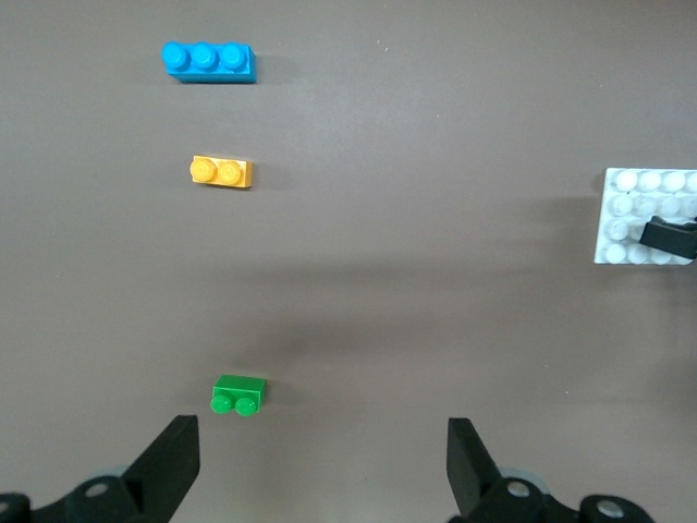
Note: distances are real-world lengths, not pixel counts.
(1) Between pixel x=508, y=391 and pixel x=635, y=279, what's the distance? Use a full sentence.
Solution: Going straight from pixel x=508, y=391 to pixel x=635, y=279 covers 9.3 in.
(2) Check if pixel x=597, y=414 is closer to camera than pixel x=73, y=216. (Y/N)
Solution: N
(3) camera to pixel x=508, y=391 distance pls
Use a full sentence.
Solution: The estimated depth of pixel x=508, y=391 from the camera is 23.9 in.
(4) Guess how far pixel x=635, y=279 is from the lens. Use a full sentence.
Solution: From the lens, pixel x=635, y=279 is about 22.8 in away.
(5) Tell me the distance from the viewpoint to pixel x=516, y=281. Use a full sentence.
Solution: Pixel x=516, y=281 is at a depth of 22.6 in.
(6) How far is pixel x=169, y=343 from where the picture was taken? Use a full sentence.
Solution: The distance between the lens and pixel x=169, y=343 is 22.7 in.
